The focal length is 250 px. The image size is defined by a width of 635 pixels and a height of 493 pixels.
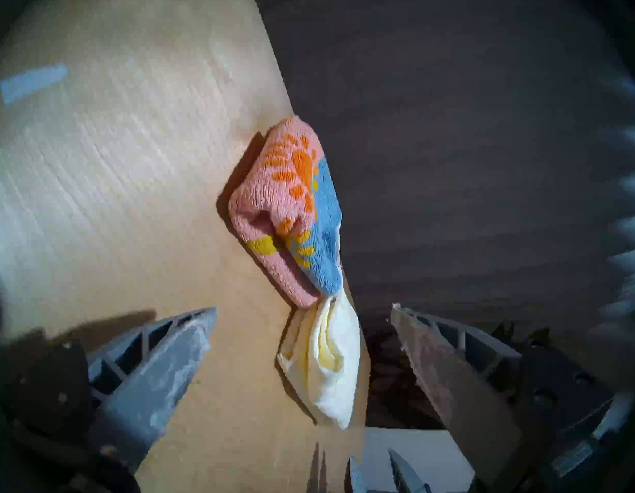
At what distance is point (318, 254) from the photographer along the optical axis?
0.252 m

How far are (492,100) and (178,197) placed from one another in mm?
967

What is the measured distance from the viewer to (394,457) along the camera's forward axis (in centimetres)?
28.1

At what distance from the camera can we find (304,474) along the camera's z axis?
0.971 feet

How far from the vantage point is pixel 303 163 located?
238mm

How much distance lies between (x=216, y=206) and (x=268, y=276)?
0.101 metres

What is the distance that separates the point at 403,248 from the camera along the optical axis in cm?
111.4

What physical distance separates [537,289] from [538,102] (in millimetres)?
861

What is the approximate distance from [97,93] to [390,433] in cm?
104.7

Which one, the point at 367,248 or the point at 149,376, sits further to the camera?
the point at 367,248

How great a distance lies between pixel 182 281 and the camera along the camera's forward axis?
0.168 meters

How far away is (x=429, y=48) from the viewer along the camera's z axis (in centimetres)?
66.9

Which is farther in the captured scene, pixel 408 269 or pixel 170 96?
pixel 408 269

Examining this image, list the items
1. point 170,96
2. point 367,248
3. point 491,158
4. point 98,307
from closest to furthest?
point 98,307
point 170,96
point 491,158
point 367,248

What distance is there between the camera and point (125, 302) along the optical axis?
127 mm

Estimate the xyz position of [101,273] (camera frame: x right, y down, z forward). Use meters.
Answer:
(-0.113, 0.014, 0.114)

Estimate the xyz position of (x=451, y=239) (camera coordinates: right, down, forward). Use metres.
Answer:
(0.569, -0.028, 1.040)

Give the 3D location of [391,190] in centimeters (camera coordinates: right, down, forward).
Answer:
(29.2, -22.1, 97.6)

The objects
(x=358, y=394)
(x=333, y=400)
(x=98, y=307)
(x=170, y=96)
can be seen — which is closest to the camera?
(x=98, y=307)

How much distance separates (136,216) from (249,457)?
0.752 feet

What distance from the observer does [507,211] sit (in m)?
0.914

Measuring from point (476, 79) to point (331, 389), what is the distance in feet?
3.083

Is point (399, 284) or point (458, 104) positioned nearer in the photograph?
point (458, 104)
